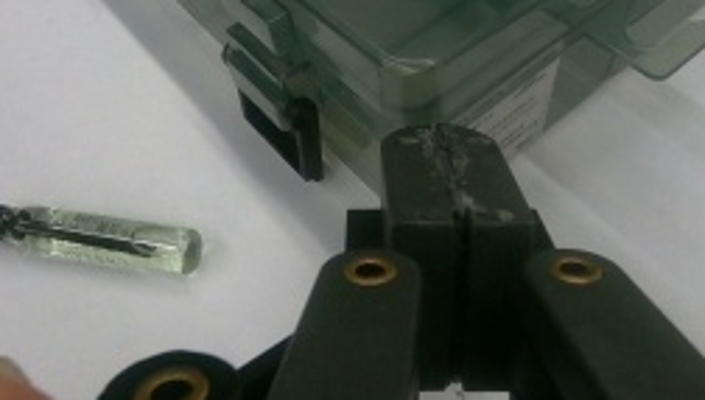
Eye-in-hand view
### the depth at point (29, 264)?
14.1 centimeters, roughly.

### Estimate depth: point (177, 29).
I'd estimate 17.9 centimeters.

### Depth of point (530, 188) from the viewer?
Looks like 13.6 centimeters.

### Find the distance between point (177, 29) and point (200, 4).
1.8 centimeters or so.

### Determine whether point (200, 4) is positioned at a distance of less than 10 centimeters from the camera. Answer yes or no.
no

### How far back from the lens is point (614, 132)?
Depth: 14.2 centimeters.

